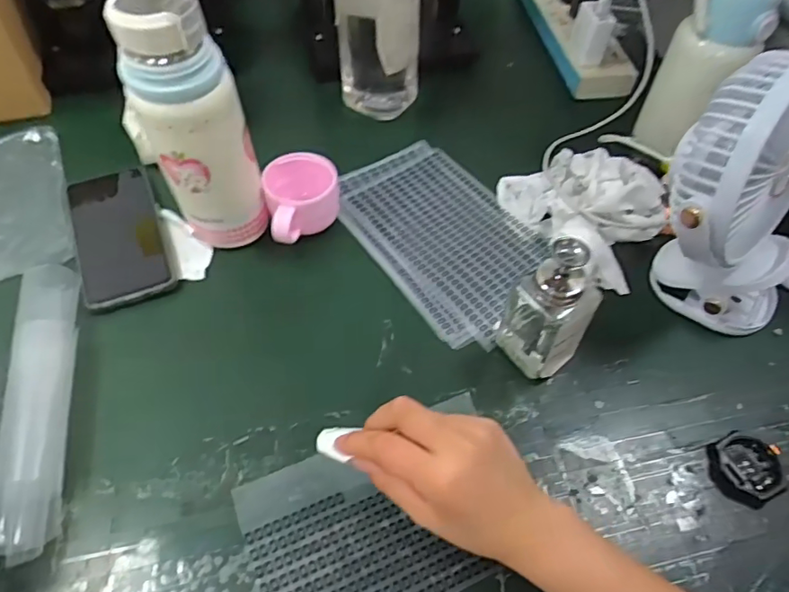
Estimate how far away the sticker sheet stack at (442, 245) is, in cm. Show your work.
Edges: (342, 174), (502, 317)
Actual span ≈ 20.7 cm
Span in pixels = sqrt((502 - 342)^2 + (317 - 174)^2) = 215 px
Focal length ≈ 540 px
Distance from the camera = focal length * actual span / span in pixels = 540 * 20.7 / 215 = 52.0 cm
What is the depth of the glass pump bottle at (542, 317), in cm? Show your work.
Edges: (584, 242), (518, 370)
Actual span ≈ 11.0 cm
Span in pixels = sqrt((584 - 518)^2 + (370 - 242)^2) = 144 px
Distance from the camera = focal length * actual span / span in pixels = 540 * 11.0 / 144 = 41.2 cm
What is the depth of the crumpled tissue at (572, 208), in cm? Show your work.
Edges: (496, 184), (629, 291)
Actual span ≈ 16.8 cm
Span in pixels = sqrt((629 - 496)^2 + (291 - 184)^2) = 171 px
Distance from the camera = focal length * actual span / span in pixels = 540 * 16.8 / 171 = 53.1 cm
